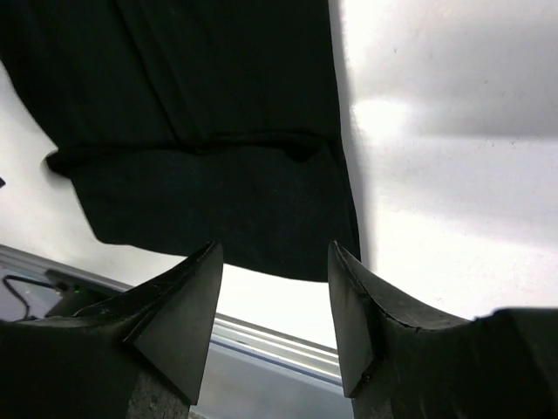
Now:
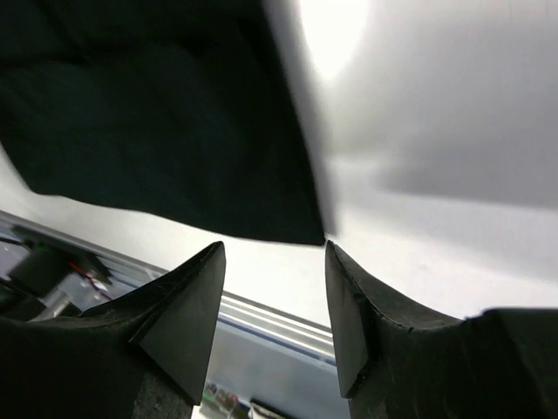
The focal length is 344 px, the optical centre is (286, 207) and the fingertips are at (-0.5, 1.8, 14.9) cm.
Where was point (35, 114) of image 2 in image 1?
[127, 183]
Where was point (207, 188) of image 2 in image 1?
[275, 241]
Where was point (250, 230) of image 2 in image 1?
[305, 271]
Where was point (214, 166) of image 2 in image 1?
[286, 226]
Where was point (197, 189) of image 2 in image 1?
[266, 242]
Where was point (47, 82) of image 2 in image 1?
[151, 162]
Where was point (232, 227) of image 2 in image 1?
[289, 270]
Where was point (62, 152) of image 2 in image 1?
[142, 211]
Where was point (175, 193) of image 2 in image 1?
[245, 244]
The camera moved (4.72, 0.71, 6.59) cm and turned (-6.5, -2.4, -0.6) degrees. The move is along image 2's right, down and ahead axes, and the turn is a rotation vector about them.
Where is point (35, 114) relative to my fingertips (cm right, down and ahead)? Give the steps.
Same point in image 1: (127, 183)
Lens distortion: small
With the camera's turn undone = (127, 183) rotated by (6.5, 2.4, 0.6) degrees = (142, 143)
Shift in x = 142 - 35 = 107 px
Pixels from centre = 142 - 286 = -144 px
Depth = (focal length · move right - pixels from centre · move ahead) / shift = (344 · 4.72 - (-144) · 6.59) / 107 = (1623.68 - (-948.96)) / 107 = 2572.64 / 107 = 24.0 cm
Right of the camera ≈ -17.8 cm
Down from the camera ≈ -6.6 cm
Offset = (right, down, depth) - fingertips = (-17.8, -6.6, 24.0) - (-0.5, 1.8, 14.9) = (-17.3, -8.4, 9.1) cm
Between the fingers? no
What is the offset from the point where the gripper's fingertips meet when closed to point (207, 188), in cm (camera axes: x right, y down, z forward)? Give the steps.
Same point in image 1: (275, 241)
Lens distortion: small
With the camera's turn undone = (275, 241) rotated by (6.5, 2.4, 0.6) degrees = (289, 202)
Shift in x = 289 - 207 = 82 px
Pixels from centre = 289 - 286 = 3 px
Depth = (focal length · move right - pixels from centre · move ahead) / shift = (344 · 4.72 - 3 · 6.59) / 82 = (1623.68 - 19.77) / 82 = 1603.91 / 82 = 19.6 cm
Right of the camera = (x - centre x) · depth / focal length = (207 - 286) · 19.6 / 344 = -4.5 cm
Down from the camera = (y - centre y) · depth / focal length = (188 - 207) · 19.6 / 344 = -1.1 cm
Offset = (right, down, depth) - fingertips = (-4.5, -1.1, 19.6) - (-0.5, 1.8, 14.9) = (-4.0, -2.9, 4.7) cm
Between the fingers? no
